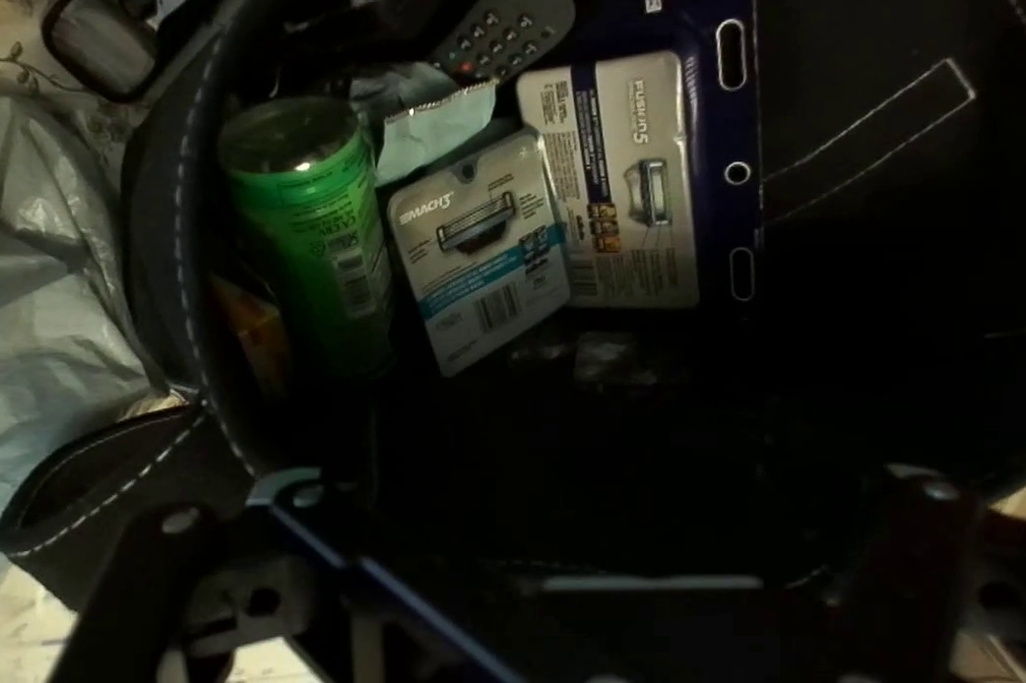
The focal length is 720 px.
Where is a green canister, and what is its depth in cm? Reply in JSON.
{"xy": [315, 250], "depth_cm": 33.8}
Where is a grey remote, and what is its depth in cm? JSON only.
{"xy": [507, 28], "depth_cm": 35.5}
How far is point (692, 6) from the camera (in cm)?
34.1
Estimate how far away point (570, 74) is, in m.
0.366
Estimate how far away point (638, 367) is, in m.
0.453
